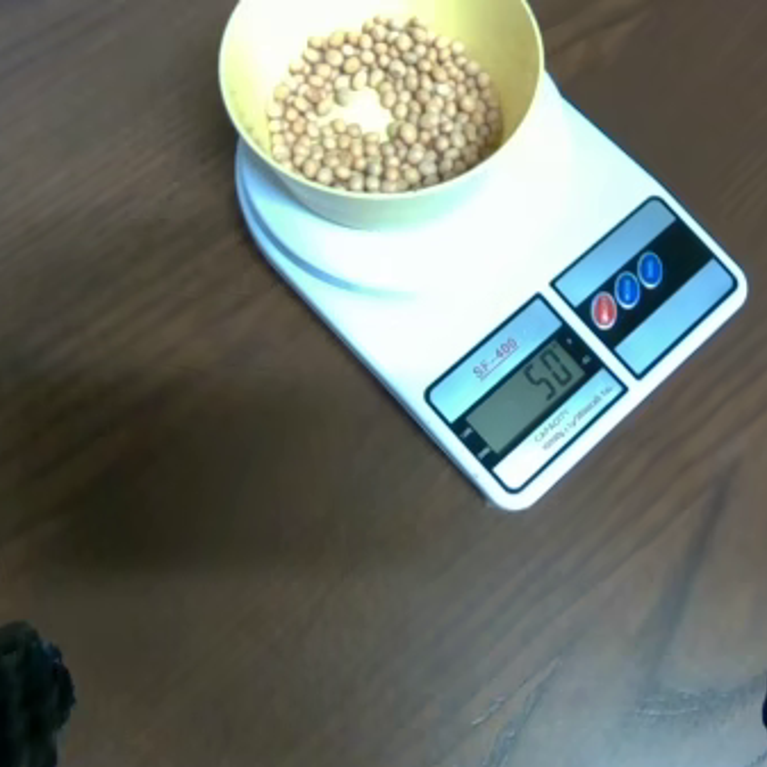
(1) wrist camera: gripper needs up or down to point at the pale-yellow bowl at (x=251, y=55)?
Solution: Up
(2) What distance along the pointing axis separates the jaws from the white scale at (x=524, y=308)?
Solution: Roughly 22.6 cm
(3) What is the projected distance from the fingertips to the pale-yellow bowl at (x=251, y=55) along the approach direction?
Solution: Roughly 24.3 cm
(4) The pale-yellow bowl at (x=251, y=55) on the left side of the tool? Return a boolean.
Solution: True
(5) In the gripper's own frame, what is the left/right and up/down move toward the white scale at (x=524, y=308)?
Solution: Right by 4.3 cm, down by 2.5 cm
